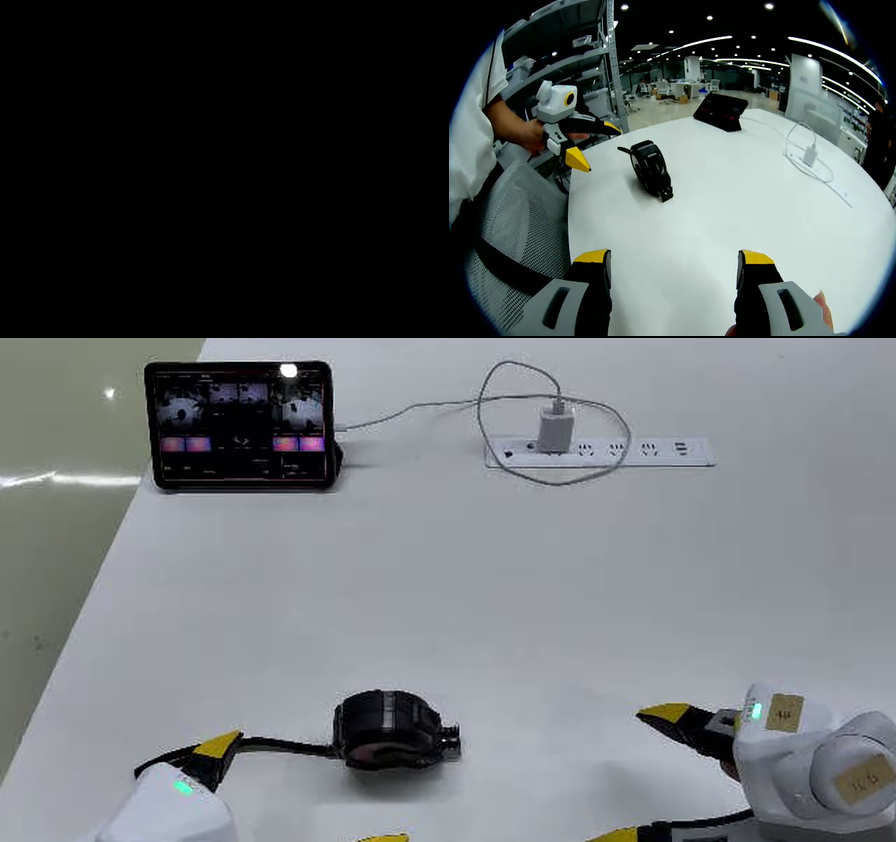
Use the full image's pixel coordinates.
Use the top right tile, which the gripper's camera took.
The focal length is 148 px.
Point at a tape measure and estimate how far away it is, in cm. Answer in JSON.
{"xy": [650, 167], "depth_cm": 24.3}
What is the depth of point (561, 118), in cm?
19.3
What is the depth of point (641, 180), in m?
0.28
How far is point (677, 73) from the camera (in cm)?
471.3
